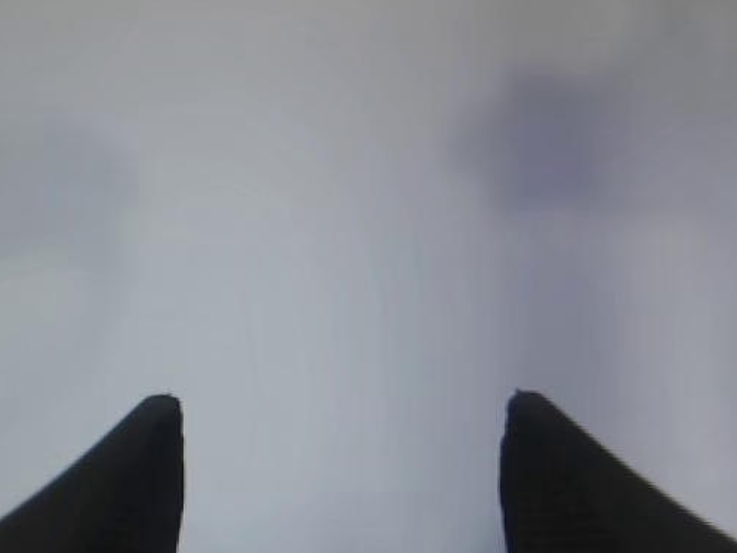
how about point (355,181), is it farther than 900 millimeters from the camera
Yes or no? no
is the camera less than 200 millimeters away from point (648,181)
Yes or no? no
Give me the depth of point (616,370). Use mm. Along the camera's viewing axis, point (616,370) is 364 millimeters out.
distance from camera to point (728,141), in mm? Point (728,141) has a depth from the camera of 369 millimeters.
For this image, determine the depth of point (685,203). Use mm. From where the picture was taken, point (685,203) is about 367 millimeters away.
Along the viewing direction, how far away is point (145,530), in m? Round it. Looking through the camera, point (145,530) is about 0.10 meters away.
